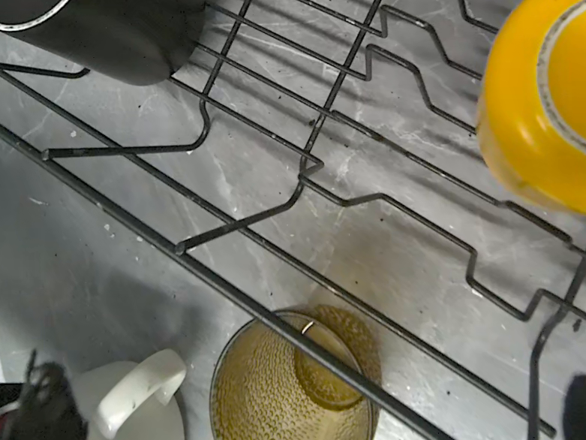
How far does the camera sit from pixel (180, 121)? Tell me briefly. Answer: Pixel (180, 121) appears at a camera distance of 337 millimetres.
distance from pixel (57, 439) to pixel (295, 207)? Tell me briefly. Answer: The distance of pixel (57, 439) from pixel (295, 207) is about 228 millimetres.
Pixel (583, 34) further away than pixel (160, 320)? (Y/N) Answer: N
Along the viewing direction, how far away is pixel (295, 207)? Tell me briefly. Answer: The camera is separated from pixel (295, 207) by 311 millimetres.
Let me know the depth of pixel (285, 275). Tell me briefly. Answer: From the viewpoint of this photo, pixel (285, 275) is 314 millimetres away.
